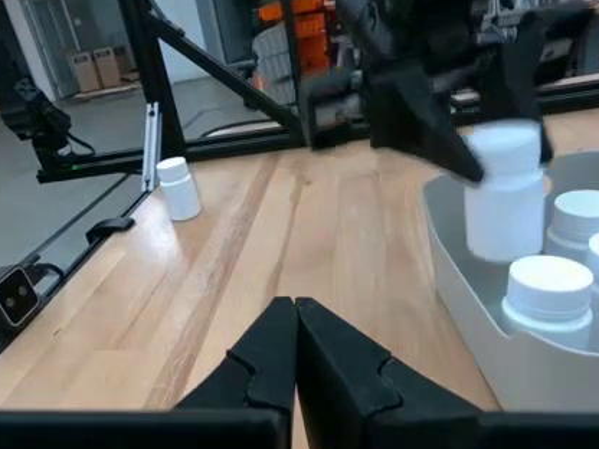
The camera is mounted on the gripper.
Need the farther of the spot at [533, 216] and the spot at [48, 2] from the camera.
the spot at [48, 2]

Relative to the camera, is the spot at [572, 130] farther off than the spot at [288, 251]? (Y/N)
Y

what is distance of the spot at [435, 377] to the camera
29.1 cm

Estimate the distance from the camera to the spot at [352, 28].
34.3 cm

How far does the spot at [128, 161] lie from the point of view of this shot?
78.7 cm

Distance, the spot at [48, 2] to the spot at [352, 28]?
516.3 cm

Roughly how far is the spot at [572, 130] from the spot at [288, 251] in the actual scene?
40.6 cm

